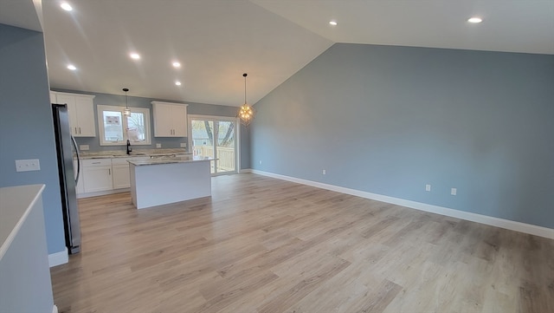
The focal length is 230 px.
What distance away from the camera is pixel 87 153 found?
211 inches

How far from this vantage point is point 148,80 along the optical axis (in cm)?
543

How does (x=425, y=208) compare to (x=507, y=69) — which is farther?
(x=425, y=208)

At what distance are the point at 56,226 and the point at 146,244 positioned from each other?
93 centimetres

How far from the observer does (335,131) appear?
18.6ft

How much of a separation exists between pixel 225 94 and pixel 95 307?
5.91 m

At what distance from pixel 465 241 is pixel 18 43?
18.2ft

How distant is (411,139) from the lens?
4445 millimetres

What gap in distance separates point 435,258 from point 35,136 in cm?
451

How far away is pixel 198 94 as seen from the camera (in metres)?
6.66

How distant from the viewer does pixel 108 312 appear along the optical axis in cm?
186

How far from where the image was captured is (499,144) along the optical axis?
11.7 ft

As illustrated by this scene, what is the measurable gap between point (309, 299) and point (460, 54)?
4.34 m

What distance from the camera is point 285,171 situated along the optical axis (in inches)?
281

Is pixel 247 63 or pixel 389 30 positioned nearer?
pixel 389 30

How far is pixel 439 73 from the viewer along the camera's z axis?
402cm

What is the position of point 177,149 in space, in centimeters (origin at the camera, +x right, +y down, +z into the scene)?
(-292, -20, 681)

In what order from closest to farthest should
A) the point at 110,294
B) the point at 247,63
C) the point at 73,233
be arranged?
the point at 110,294
the point at 73,233
the point at 247,63

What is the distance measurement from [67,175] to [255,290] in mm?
2607

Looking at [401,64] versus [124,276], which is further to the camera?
[401,64]

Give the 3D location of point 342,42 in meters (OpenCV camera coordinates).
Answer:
(1.38, -2.41, 4.92)

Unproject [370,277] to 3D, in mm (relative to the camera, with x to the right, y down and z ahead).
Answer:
(937, 1211, 2348)

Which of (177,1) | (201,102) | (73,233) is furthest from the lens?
(201,102)
